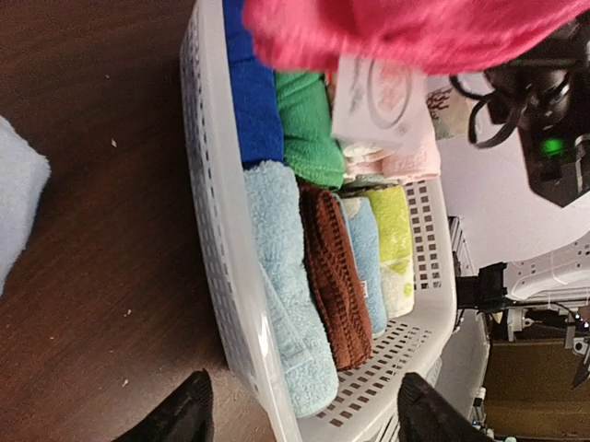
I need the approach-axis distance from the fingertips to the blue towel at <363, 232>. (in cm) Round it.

18 cm.

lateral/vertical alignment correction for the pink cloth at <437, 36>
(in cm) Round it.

Right: 3 cm and up: 10 cm.

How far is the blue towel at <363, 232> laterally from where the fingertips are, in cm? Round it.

Right: 5 cm.

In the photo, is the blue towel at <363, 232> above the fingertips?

Yes.

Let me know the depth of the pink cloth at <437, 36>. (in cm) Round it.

5 cm.

